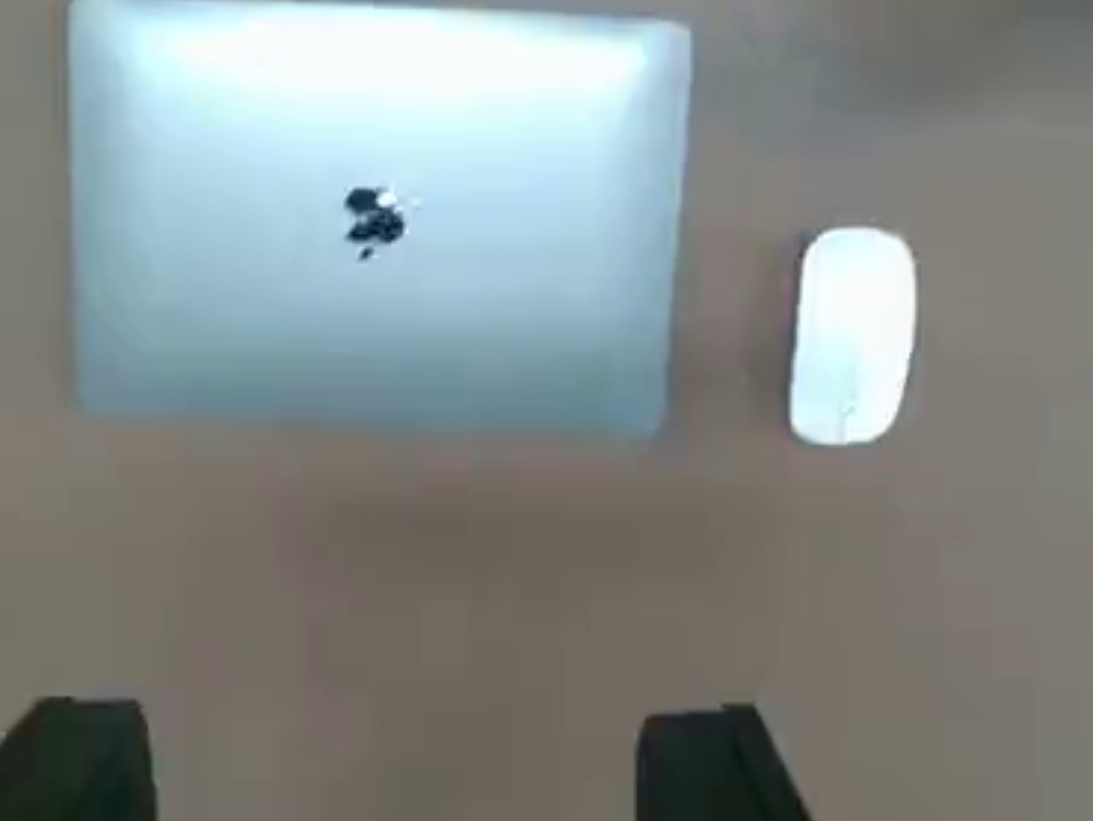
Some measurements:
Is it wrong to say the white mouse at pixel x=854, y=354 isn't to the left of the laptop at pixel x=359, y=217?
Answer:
No
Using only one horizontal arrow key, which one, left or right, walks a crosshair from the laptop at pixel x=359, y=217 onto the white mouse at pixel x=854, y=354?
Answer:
Right
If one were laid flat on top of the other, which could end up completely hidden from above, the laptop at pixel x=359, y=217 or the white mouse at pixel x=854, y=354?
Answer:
The white mouse
